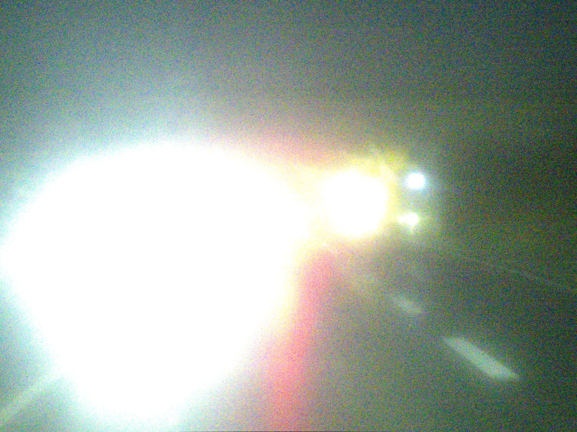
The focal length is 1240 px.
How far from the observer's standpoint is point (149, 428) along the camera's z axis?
822 cm

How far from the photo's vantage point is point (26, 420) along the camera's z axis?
8374 millimetres

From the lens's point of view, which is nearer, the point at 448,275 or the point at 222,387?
the point at 222,387

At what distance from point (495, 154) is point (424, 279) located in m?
6.56

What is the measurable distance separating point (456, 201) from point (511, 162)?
10.2ft

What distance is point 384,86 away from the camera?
57.1 metres

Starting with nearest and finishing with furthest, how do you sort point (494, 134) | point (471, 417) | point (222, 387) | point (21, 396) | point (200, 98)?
point (471, 417)
point (21, 396)
point (222, 387)
point (494, 134)
point (200, 98)

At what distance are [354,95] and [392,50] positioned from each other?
2.66 metres

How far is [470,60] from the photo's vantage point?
186 feet

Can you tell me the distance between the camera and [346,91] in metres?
57.2

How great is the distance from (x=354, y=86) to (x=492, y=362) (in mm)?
46421

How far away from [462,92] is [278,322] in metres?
32.2

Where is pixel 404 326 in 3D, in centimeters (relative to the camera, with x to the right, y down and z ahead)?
(536, 510, 5730)

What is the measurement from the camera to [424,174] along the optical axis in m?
57.3

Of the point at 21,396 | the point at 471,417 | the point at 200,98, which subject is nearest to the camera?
the point at 471,417

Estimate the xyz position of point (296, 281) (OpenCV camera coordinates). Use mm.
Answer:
(164, 1415, 26787)

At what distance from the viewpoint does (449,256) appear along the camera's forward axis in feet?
187

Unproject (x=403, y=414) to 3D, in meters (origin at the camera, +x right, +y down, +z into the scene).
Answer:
(0.81, 1.40, 8.77)

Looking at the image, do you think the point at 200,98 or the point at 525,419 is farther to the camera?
the point at 200,98

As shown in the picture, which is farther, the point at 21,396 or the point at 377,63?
the point at 377,63

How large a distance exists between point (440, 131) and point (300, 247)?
31.2m

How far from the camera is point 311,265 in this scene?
2690 centimetres

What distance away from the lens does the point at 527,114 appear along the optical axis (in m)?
58.6
